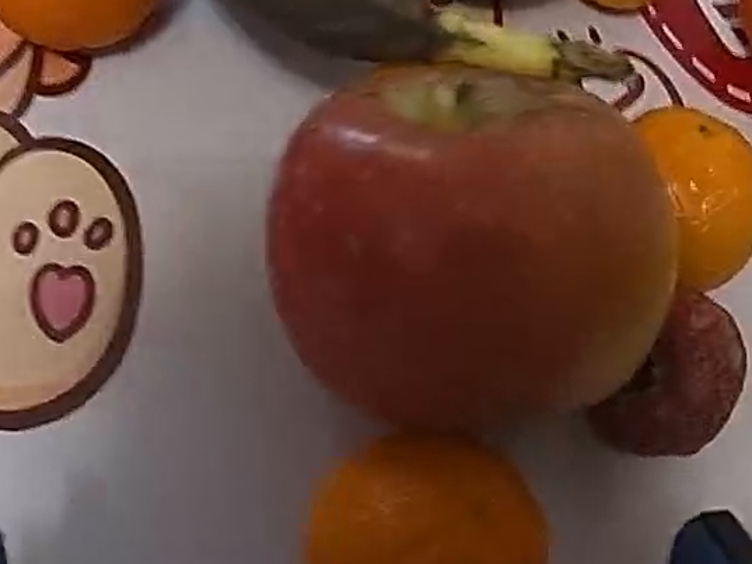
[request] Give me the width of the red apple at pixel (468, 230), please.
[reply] 2.5 inches.
